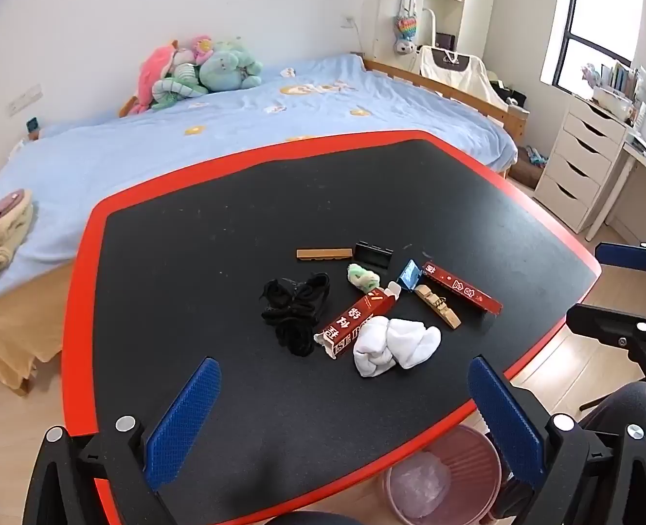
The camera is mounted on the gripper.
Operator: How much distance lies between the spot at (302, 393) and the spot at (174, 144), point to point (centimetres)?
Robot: ~77.0 cm
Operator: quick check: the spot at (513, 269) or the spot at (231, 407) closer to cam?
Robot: the spot at (231, 407)
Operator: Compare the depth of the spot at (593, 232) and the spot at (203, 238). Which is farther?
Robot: the spot at (593, 232)
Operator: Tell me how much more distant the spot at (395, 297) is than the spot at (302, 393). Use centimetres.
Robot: ~5.9 cm
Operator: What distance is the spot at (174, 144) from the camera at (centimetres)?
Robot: ~71.7 cm
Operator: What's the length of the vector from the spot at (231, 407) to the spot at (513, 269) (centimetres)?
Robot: ~34.4 cm
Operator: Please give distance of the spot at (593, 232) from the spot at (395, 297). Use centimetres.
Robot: ~158.0 cm
